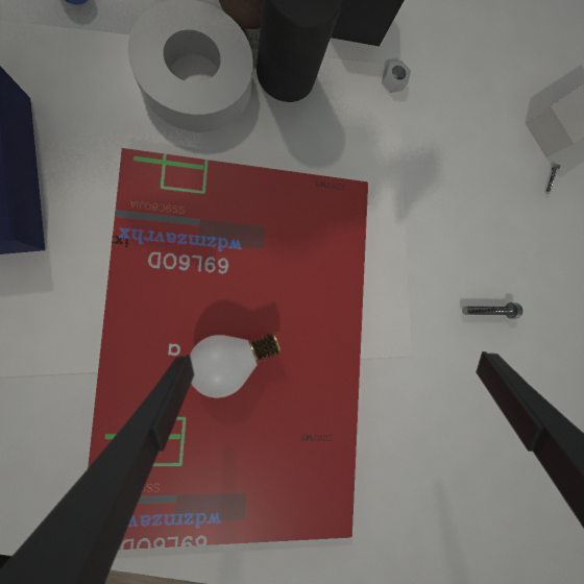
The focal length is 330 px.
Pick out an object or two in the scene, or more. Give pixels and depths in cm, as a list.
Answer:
- bulb (228, 362): 16.0 cm
- bolt (507, 310): 23.0 cm
- book (245, 285): 19.4 cm
- cylinder (293, 45): 17.3 cm
- nut (397, 71): 23.2 cm

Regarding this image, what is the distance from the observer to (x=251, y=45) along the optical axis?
0.718 ft

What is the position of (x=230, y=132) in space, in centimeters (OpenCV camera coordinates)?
(-3.9, -10.1, 21.2)

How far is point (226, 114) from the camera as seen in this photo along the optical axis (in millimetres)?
200

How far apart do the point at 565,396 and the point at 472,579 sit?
0.14 metres

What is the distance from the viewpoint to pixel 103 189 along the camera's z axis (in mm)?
196

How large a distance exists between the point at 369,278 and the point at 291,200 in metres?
0.07

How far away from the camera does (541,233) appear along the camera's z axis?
0.25 m

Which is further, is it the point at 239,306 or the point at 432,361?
the point at 432,361

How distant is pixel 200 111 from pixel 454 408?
0.25m

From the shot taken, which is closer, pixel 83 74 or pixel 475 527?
pixel 83 74

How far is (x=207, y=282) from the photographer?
19.1 cm

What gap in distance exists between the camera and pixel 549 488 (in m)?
0.23

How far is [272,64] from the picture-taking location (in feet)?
0.63

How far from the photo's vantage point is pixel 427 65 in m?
0.24

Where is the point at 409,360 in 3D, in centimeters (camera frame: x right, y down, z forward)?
(7.9, 4.6, 22.3)

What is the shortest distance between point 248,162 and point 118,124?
0.262 ft

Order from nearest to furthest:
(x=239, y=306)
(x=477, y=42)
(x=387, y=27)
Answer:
(x=239, y=306) < (x=387, y=27) < (x=477, y=42)
